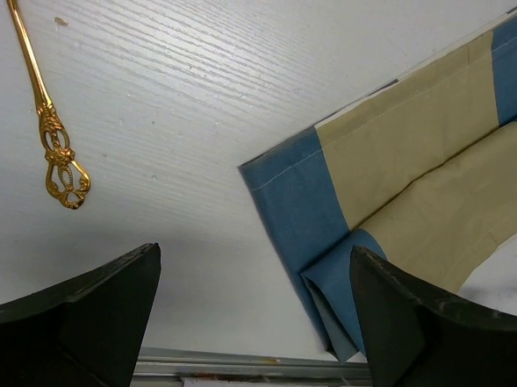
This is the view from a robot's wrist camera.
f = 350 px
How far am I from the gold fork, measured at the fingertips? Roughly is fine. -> 15 cm
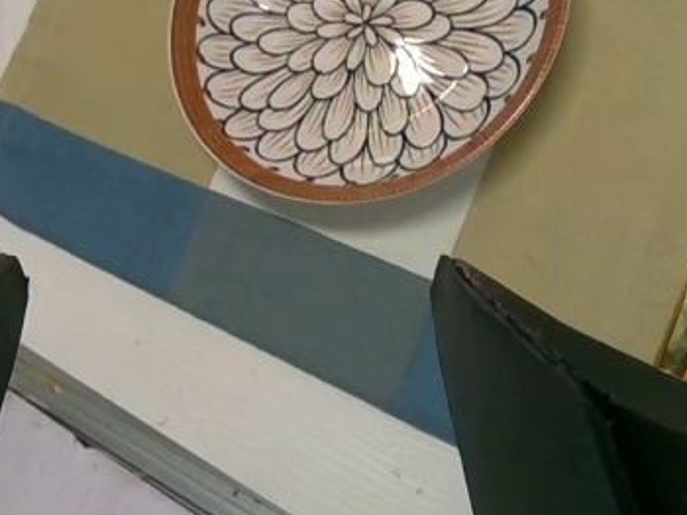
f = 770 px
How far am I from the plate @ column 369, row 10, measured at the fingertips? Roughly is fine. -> 29 cm
